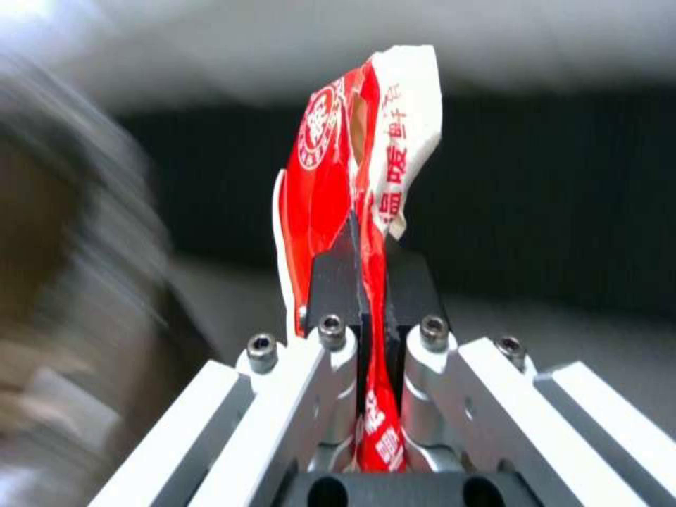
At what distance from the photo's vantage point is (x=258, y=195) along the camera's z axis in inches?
10.45
